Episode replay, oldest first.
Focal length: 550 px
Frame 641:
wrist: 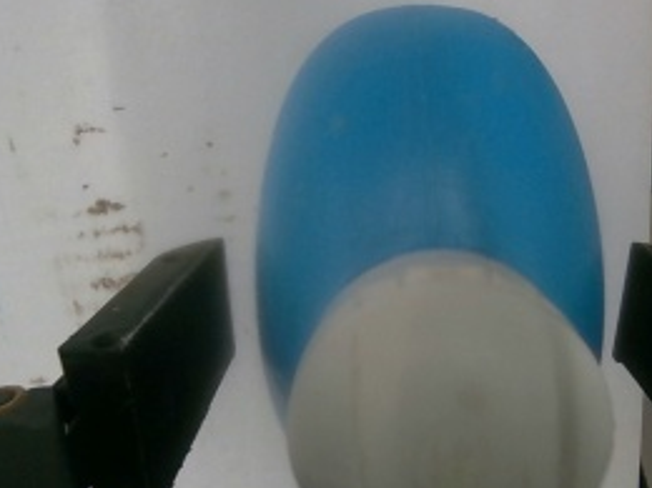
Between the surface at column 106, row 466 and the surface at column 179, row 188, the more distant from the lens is the surface at column 179, row 188.
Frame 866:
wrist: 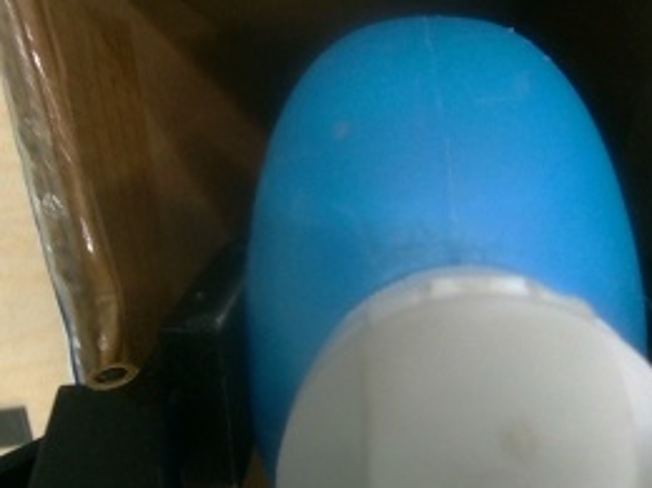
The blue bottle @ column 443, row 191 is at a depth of 76 millimetres.
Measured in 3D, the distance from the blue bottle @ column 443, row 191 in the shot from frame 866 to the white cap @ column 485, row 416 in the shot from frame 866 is 32 millimetres.
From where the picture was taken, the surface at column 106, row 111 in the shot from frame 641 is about 242 millimetres away.
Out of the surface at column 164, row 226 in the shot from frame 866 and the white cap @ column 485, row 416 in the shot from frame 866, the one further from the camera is the surface at column 164, row 226 in the shot from frame 866.
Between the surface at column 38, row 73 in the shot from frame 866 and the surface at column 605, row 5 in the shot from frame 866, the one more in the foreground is the surface at column 38, row 73 in the shot from frame 866.
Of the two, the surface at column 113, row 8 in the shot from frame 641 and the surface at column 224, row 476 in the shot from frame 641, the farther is the surface at column 224, row 476 in the shot from frame 641.
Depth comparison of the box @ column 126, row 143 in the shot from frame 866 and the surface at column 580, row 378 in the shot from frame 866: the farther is the box @ column 126, row 143 in the shot from frame 866.
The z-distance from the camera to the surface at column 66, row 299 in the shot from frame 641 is 263 millimetres.
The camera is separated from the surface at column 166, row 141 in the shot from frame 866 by 108 millimetres.
